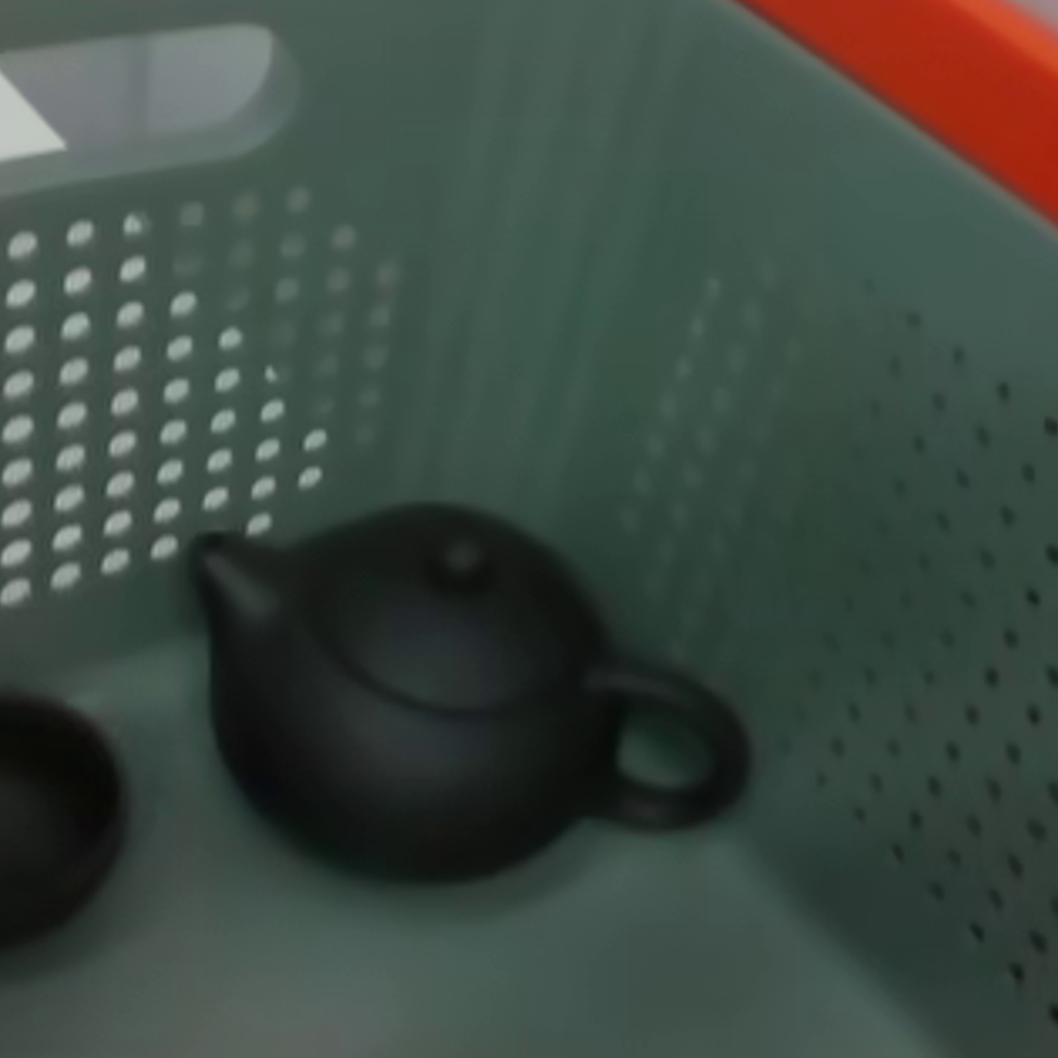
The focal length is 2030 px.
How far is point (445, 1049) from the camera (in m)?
0.369
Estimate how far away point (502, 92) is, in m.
0.365
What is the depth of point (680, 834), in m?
0.416
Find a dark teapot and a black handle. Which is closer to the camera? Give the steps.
Dark teapot: at (424, 696), depth: about 37.1 cm
Black handle: at (636, 801), depth: about 40.9 cm
Comparison: 37.1 < 40.9
Closer: dark teapot
